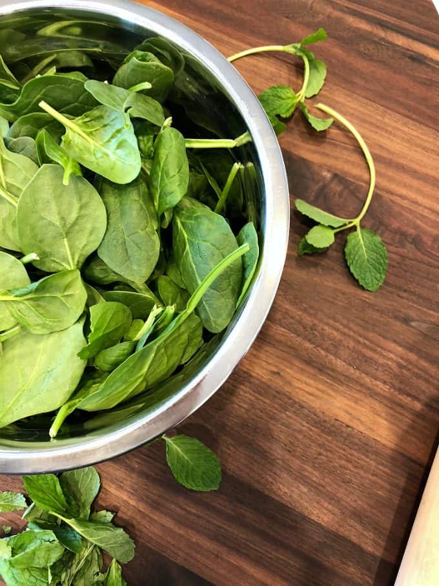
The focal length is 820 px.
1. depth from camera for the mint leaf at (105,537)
Its depth is about 45.4 cm.
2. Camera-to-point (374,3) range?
Close to 49.9 cm.
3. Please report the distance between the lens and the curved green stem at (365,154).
48.9 cm or so.
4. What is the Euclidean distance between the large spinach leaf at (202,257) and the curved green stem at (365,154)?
Roughly 15.5 cm in a straight line.
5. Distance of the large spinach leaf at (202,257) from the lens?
Roughly 38.5 cm from the viewpoint.
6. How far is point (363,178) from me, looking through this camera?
Roughly 48.9 cm from the viewpoint.
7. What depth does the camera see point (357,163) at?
Looks like 49.0 cm.
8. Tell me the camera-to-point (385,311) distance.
Approximately 47.8 cm.
